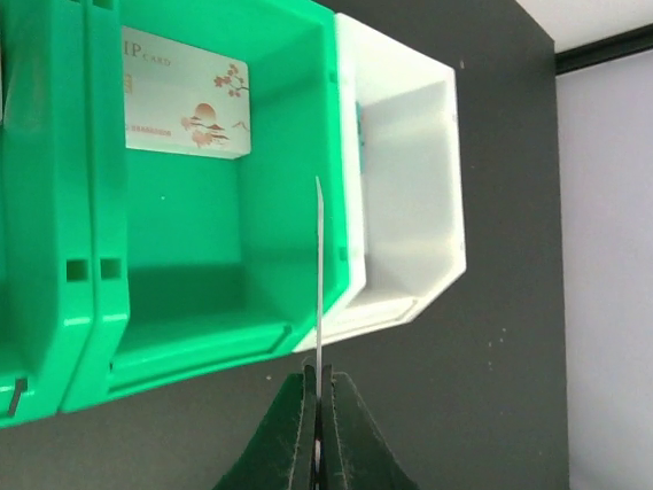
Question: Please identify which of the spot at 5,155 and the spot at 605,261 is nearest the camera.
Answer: the spot at 5,155

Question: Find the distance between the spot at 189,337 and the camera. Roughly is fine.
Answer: about 0.20m

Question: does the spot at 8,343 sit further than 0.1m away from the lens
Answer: yes

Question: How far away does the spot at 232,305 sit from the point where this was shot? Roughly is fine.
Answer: about 0.26m

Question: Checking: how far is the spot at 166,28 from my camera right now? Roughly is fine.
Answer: about 0.22m

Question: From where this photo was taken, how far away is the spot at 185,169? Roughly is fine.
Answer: about 0.25m

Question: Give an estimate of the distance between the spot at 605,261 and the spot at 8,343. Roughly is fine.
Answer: about 0.78m

